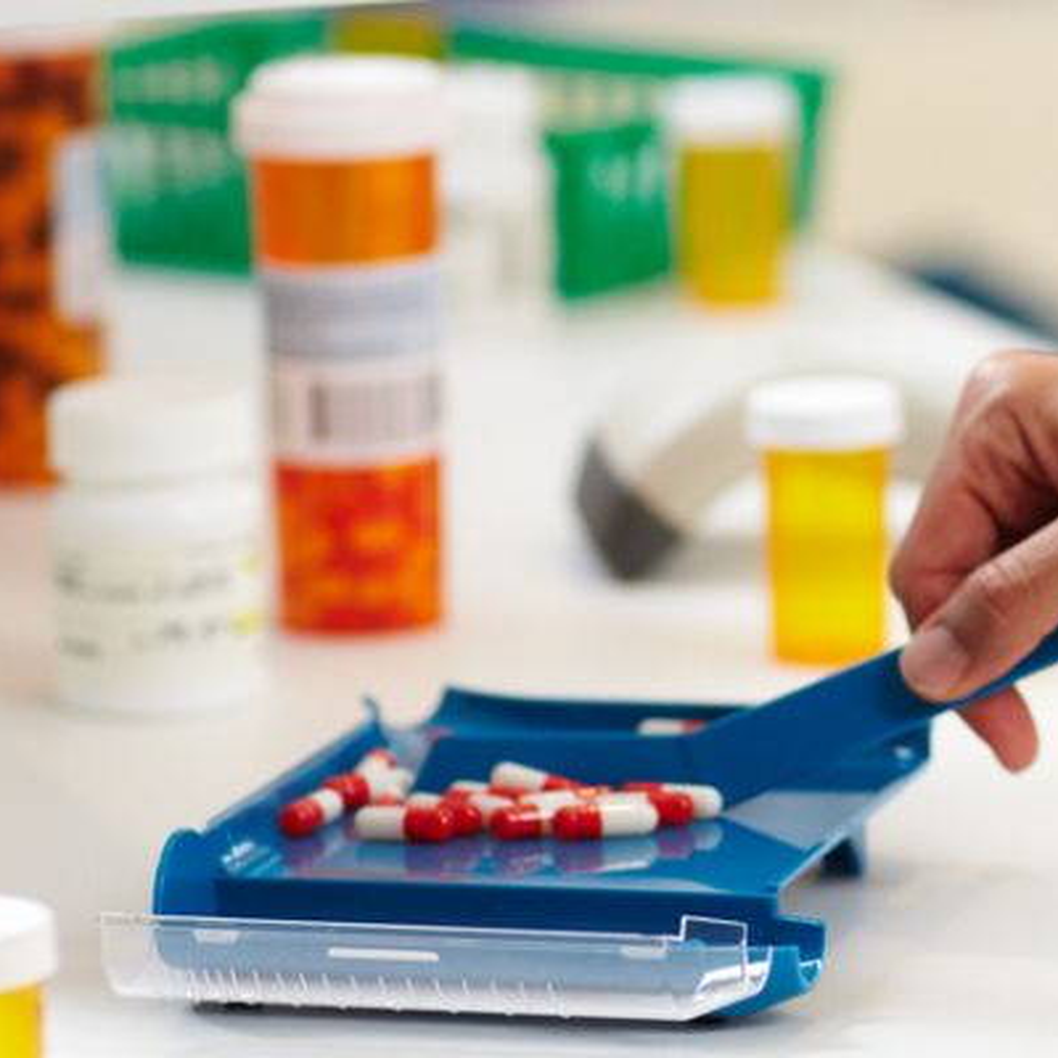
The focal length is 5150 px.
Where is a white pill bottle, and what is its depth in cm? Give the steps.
Position in the image: (157, 543)
Opposite edges: (157, 374), (165, 715)
Span in the image = sqrt((165 - 157)^2 + (715 - 374)^2) = 341 px
True span ≈ 7.5 cm
Depth = focal length * true span / span in the image = 5150 * 7.5 / 341 = 113.3 cm
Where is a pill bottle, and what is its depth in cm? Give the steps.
Position in the image: (347, 331)
Opposite edges: (337, 56), (366, 628)
Span in the image = sqrt((366 - 337)^2 + (628 - 56)^2) = 573 px
True span ≈ 13.3 cm
Depth = focal length * true span / span in the image = 5150 * 13.3 / 573 = 119.5 cm
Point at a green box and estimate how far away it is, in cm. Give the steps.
Position in the image: (583, 144)
Opposite edges: (107, 136), (818, 149)
Span in the image = sqrt((818 - 107)^2 + (149 - 136)^2) = 711 px
True span ≈ 22.4 cm
Depth = focal length * true span / span in the image = 5150 * 22.4 / 711 = 162.3 cm
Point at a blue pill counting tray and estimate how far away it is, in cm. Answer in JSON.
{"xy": [554, 890], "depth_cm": 94.6}
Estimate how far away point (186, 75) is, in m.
1.583
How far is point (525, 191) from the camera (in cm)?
163.2
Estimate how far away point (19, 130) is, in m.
1.350
